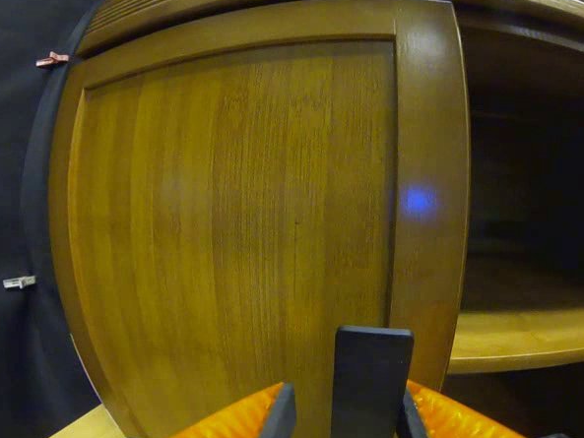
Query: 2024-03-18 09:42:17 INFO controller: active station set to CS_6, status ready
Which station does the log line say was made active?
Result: The active station was set to CS_6.
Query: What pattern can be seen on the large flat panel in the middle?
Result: It has a wood grain of fine streaks running up and down.
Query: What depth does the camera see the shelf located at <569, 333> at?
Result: Around 14.3 cm
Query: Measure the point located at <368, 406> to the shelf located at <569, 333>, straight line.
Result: Around 16.7 cm
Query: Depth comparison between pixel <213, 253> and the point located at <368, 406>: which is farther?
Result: Pixel <213, 253>
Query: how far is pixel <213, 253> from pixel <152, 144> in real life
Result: Around 8.4 cm
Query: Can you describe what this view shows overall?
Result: A wooden cabinet door with a framed panel fills most of the view, with open, shadowy shelving to its right. Dark fabric with a couple of small clips hangs on the left. At the bottom, a black gripper part and shiny orange pieces reach into view.
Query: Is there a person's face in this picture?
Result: No, there isn't.
